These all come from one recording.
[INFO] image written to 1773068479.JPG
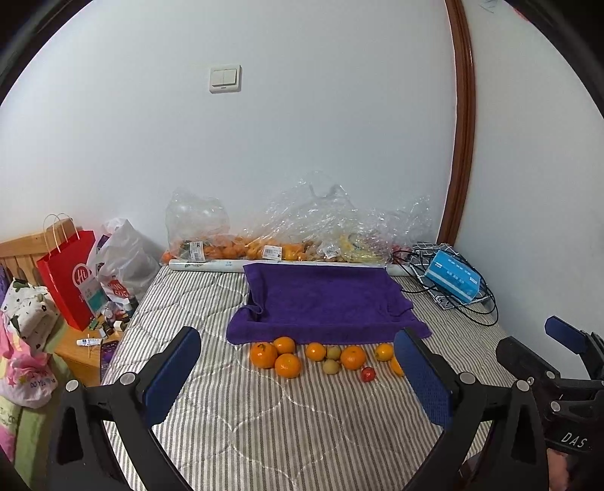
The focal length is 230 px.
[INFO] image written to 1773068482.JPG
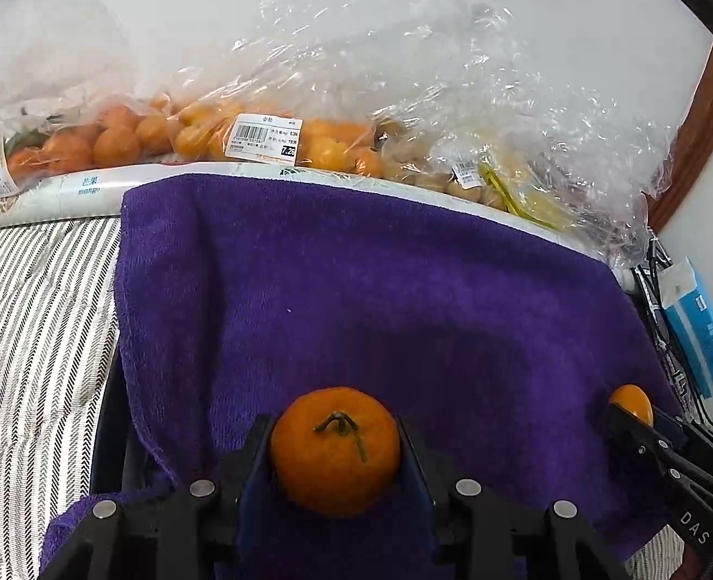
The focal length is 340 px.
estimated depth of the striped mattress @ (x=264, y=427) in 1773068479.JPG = 25.7 cm
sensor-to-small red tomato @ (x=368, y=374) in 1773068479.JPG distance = 32.7 cm
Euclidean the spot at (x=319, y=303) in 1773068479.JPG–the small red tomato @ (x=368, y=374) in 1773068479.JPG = 20.2 cm
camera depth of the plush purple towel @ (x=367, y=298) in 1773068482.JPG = 17.5 cm
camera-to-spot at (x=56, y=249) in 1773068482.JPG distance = 15.0 cm
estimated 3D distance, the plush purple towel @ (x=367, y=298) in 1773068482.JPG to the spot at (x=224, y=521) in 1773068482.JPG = 13.0 cm
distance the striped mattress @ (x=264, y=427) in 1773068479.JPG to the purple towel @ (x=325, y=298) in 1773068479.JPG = 30.9 cm
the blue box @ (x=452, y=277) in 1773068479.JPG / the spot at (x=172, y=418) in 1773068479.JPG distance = 66.4 cm
